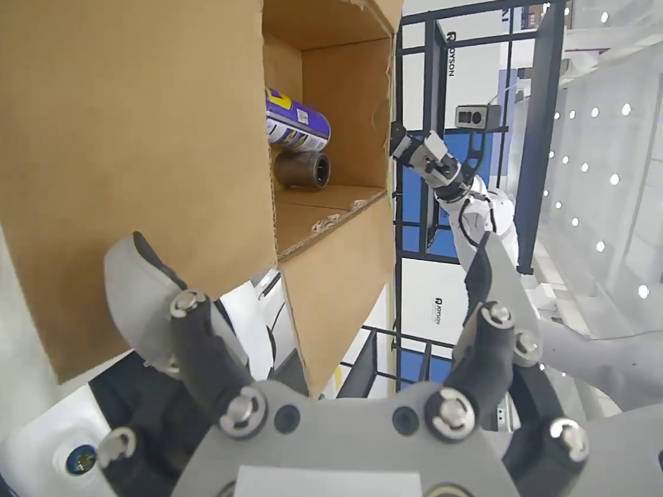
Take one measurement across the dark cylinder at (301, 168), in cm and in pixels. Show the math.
Physical size ~ 5.4 cm
Edge pixels: (301, 188), (302, 152)
Apparent size = sqrt((302 - 301)**2 + (188 - 152)**2) = 36 px
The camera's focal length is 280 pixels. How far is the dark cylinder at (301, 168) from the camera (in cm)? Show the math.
Distance from the camera = focal length * physical size / apparent size = 280 * 5.4 / 36 = 42.0 cm
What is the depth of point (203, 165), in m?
0.13
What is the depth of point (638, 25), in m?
3.29
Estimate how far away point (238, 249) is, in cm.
15.7
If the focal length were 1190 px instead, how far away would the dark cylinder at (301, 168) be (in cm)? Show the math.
Distance from the camera = focal length * physical size / apparent size = 1190 * 5.4 / 36 = 178.5 cm
